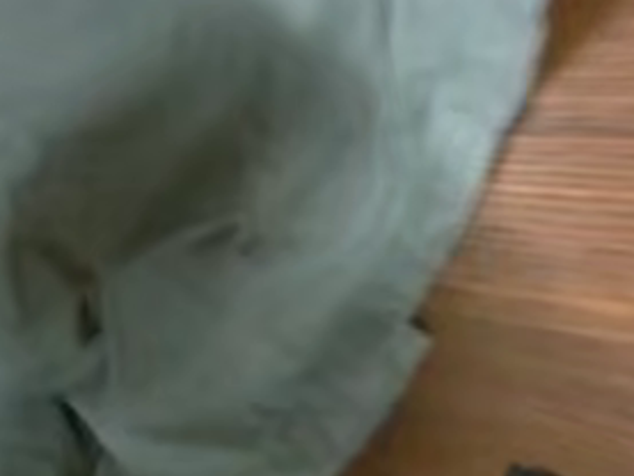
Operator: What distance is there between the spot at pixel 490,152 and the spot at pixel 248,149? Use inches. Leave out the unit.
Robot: 3
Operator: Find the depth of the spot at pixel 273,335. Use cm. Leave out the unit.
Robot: 25
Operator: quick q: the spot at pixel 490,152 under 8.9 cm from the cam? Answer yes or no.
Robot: No
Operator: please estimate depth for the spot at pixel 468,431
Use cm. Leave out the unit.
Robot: 22
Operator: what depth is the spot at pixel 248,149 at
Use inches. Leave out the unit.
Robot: 10
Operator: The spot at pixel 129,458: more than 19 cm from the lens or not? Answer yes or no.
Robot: Yes
